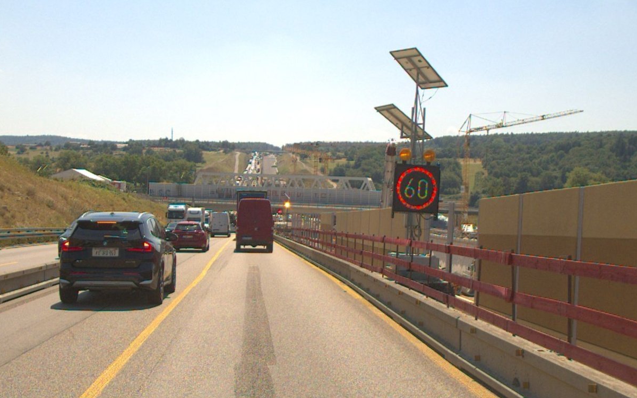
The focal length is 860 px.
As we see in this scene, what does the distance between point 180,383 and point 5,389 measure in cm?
157

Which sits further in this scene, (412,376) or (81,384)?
(412,376)

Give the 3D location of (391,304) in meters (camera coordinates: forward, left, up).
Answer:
(14.83, -1.25, -1.73)

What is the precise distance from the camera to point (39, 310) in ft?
45.8

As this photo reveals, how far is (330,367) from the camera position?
9015 mm

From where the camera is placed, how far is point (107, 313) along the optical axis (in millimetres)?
13693

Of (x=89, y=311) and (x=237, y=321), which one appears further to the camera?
(x=89, y=311)

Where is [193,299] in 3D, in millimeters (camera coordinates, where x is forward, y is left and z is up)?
(16410, 2413, -1842)

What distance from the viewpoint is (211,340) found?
35.3 ft

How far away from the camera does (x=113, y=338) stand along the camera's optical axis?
1072 cm

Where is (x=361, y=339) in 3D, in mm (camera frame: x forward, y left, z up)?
(11198, -562, -1750)

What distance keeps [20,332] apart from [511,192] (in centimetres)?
2038

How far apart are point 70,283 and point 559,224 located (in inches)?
583

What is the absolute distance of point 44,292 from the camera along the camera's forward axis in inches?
687

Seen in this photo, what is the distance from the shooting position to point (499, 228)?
2981 cm

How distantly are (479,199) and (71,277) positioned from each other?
2110cm

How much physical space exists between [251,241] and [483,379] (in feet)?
115

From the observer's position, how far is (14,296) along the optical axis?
15.8 meters

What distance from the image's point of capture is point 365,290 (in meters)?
18.2

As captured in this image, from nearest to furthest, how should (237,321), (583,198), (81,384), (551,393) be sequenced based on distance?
(551,393)
(81,384)
(237,321)
(583,198)

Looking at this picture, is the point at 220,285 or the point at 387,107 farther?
the point at 387,107

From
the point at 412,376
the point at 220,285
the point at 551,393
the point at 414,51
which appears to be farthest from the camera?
the point at 414,51

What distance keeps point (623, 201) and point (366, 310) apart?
26.9 feet
